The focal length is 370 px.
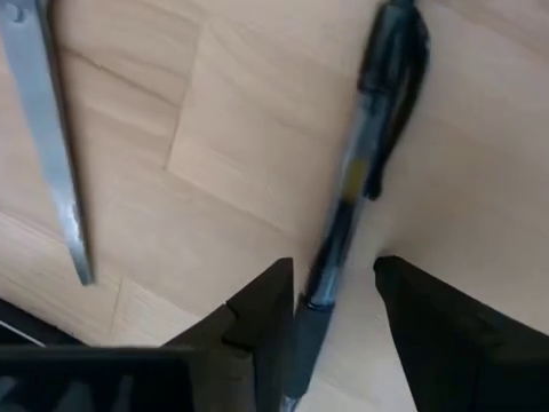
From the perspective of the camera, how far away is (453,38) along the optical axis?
0.258 ft

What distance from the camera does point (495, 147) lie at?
0.085 m

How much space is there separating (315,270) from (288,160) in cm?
3.3

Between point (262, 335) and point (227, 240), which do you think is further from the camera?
point (227, 240)

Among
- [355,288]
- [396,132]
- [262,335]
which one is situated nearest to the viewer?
[262,335]

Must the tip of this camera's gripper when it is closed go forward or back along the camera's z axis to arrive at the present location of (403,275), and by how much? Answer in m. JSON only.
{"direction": "back", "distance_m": 0.021}

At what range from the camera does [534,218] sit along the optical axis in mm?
89

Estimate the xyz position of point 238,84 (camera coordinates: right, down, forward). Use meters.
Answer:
(-0.009, -0.032, 0.099)

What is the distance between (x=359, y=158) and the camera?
0.304 ft

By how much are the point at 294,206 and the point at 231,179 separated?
0.020m

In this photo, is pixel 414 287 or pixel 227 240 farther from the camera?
pixel 227 240

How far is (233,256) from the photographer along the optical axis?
0.121m

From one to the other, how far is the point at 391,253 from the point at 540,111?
0.050 meters

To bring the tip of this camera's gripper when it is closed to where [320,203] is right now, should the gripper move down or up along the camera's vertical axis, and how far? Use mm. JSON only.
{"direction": "up", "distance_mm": 20}

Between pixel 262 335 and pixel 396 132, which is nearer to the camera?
pixel 262 335

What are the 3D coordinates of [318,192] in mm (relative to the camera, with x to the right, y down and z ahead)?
(13, -4, 106)

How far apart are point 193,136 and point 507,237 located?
90mm

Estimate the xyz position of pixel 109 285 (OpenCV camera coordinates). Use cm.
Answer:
(-5.9, 2.9, 13.8)

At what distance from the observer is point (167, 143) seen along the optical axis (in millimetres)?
111

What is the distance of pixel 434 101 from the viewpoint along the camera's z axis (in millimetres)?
85

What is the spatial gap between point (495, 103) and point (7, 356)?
9.6 centimetres

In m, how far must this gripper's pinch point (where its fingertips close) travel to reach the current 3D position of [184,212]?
0.051

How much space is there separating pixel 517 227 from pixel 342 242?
0.045 metres

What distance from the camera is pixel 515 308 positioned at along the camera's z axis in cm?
9.9

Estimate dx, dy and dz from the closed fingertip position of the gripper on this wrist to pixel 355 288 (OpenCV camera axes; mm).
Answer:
(5, 6, 3)

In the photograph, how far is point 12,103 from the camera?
118 mm

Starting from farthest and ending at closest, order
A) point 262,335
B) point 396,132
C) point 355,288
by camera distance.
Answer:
1. point 355,288
2. point 396,132
3. point 262,335
